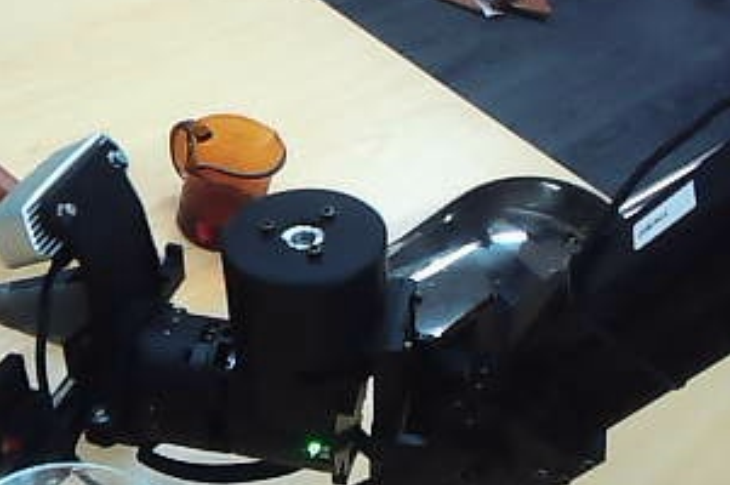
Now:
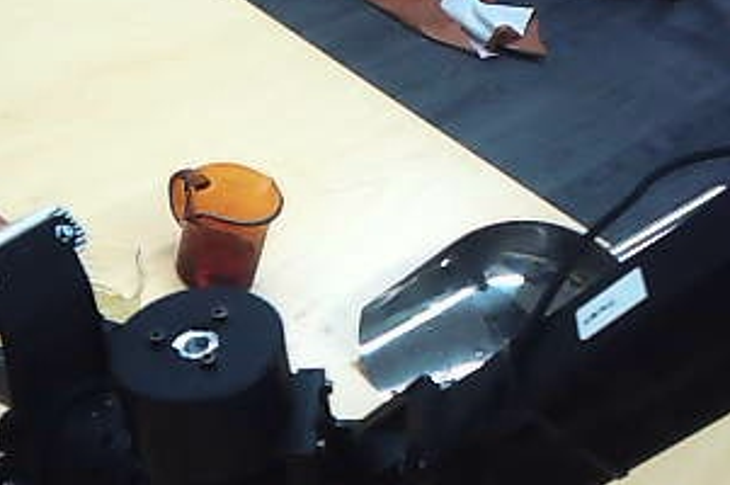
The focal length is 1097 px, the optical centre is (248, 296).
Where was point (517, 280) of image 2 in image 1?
[520, 236]
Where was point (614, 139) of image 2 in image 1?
[619, 100]
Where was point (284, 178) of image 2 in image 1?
[287, 131]
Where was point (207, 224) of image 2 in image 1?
[209, 176]
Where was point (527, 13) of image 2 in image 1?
out of view
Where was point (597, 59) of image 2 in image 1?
[603, 19]
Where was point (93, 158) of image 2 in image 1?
[93, 109]
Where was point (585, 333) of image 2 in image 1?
moved
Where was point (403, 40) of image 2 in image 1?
out of view
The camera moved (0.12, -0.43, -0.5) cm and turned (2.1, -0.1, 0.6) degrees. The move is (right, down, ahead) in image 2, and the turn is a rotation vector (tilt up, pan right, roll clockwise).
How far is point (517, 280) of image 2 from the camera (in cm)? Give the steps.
In image 1: (520, 236)
Lens distortion: small
Without the rotation = (520, 236) rotated by (-2.1, 0.1, -0.6) degrees = (521, 273)
Shift in y = 273 - 280 = -7 px, too small to triangulate
Depth: about 68.9 cm
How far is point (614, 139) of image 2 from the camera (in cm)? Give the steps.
In image 1: (619, 100)
Lens distortion: small
Without the rotation = (619, 100) rotated by (-2.1, 0.1, -0.6) degrees = (617, 137)
Shift in x = 617 - 614 = 3 px, too small to triangulate
Depth: about 249.0 cm
